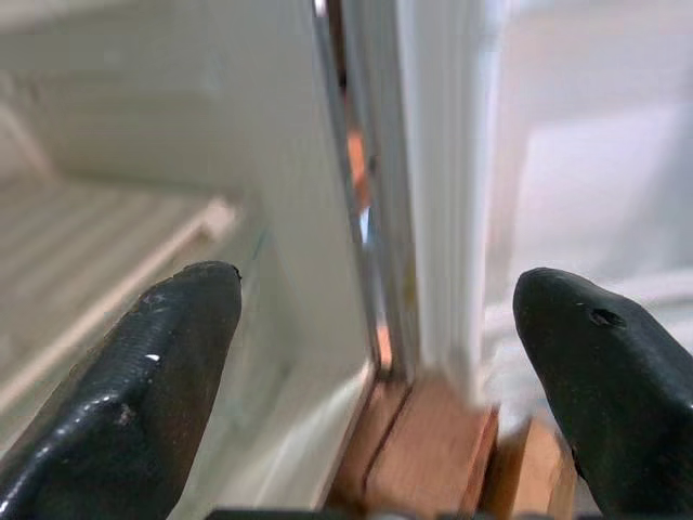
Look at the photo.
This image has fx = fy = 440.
Give me the depth of the spot at pixel <421, 87>.
=> around 274mm
the spot at pixel <381, 453> further from lens than the spot at pixel <214, 89>
=> yes
Guess how far the spot at pixel <524, 472> is from the lens.
=> around 572mm
Give the depth of the spot at pixel <425, 480> relative to the camera.
=> around 469mm
ok so the spot at pixel <364, 54> and the spot at pixel <635, 325>, which one is further away from the camera in this shot
=> the spot at pixel <364, 54>
